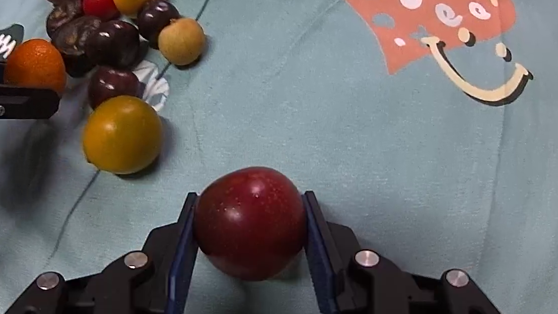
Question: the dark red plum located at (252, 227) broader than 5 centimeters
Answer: no

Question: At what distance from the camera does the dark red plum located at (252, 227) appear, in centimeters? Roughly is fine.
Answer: 9 centimeters

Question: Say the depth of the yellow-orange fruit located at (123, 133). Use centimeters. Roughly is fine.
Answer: 13 centimeters

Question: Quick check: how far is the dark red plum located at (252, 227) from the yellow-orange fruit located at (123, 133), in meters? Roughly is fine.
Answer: 0.08 meters

